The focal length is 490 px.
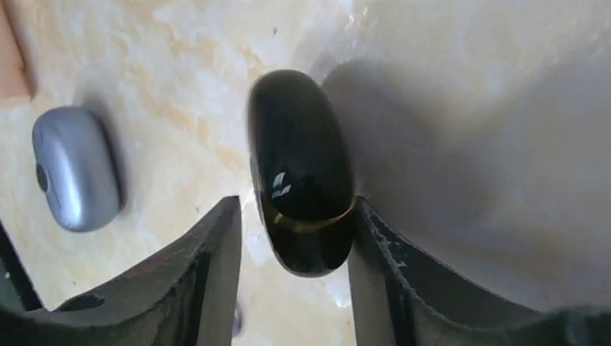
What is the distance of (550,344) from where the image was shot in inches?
1.48

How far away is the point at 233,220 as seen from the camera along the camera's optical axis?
0.410ft

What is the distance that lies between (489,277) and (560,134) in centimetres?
4.2

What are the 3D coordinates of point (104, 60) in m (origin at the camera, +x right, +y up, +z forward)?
(-0.097, 0.054, 0.233)

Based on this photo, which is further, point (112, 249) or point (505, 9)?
point (112, 249)

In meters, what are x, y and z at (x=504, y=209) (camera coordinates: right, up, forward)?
(0.050, -0.009, 0.123)

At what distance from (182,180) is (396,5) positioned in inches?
4.92

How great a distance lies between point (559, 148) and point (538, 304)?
40mm

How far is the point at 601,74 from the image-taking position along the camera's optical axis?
101 millimetres

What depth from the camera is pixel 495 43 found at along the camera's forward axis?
0.372ft

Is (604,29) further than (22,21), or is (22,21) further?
(22,21)

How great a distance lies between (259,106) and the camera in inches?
4.97

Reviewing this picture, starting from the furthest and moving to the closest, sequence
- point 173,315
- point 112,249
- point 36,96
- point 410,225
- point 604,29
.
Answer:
point 36,96
point 112,249
point 410,225
point 604,29
point 173,315

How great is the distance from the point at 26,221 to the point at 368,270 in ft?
1.098

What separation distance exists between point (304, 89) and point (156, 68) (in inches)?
4.11

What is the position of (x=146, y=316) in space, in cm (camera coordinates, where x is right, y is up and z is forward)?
(-2.1, -1.9, 6.5)

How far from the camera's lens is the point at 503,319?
68 millimetres

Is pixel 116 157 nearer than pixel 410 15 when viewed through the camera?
No

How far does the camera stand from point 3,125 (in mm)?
347

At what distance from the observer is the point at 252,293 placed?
199 millimetres

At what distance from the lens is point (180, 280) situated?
8.5 centimetres

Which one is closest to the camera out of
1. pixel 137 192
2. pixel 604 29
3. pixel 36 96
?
pixel 604 29

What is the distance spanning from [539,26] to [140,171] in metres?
0.186
